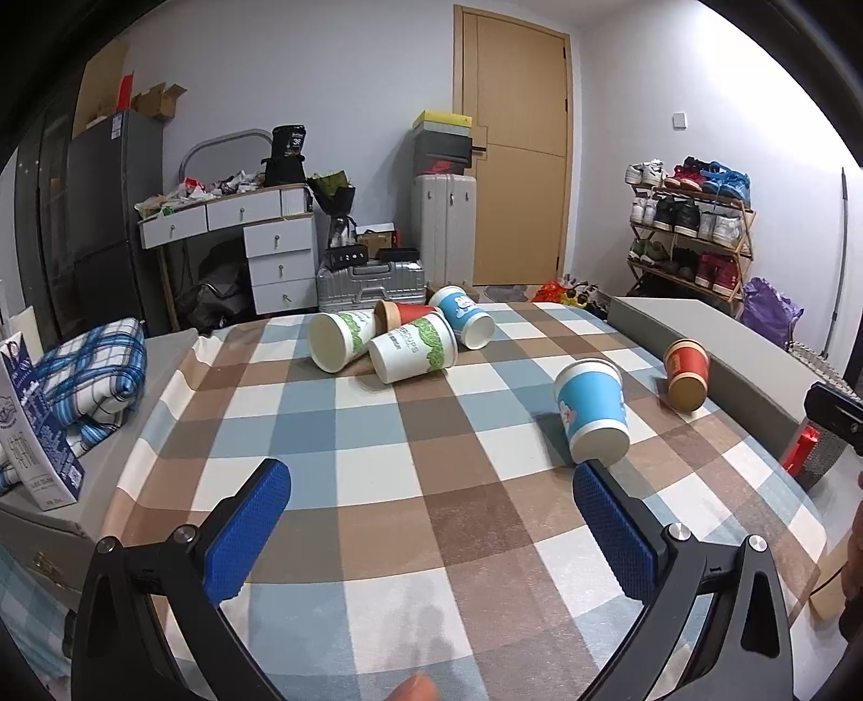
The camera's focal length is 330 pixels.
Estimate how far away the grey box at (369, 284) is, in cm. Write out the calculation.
Physical span ≈ 47.8 cm
Opposite edges: (317, 289), (425, 279)
Apparent span = √((425 − 317)² + (289 − 279)²) = 108 px
Depth = focal length × physical span ÷ apparent span = 330 × 47.8 ÷ 108 = 146.1 cm
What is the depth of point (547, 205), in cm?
210.5
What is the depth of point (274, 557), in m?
0.181
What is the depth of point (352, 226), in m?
1.730
